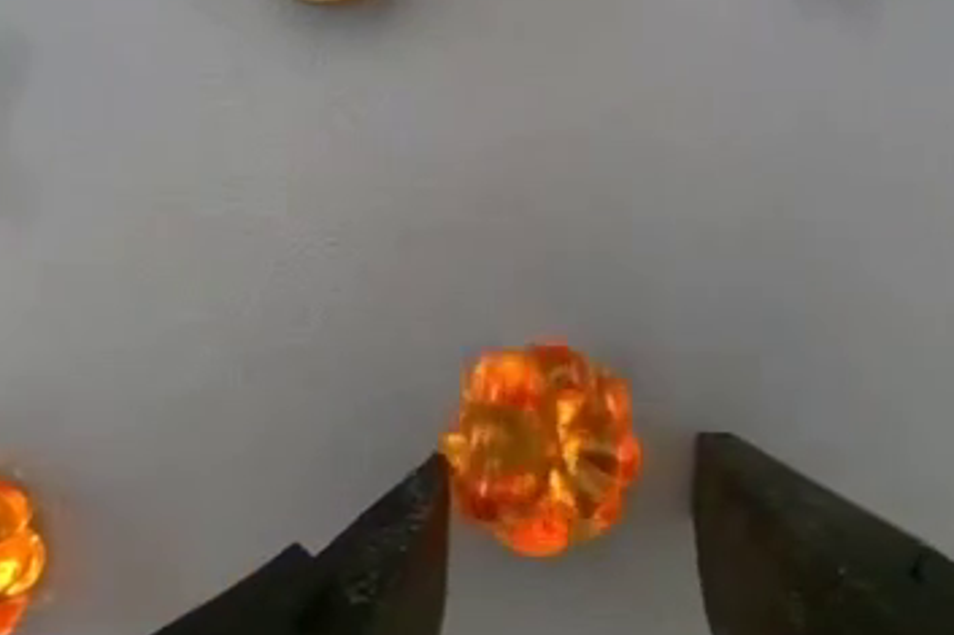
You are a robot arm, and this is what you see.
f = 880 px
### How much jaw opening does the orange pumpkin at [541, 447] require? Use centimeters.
2.1

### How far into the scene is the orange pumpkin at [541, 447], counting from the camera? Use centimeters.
9.7

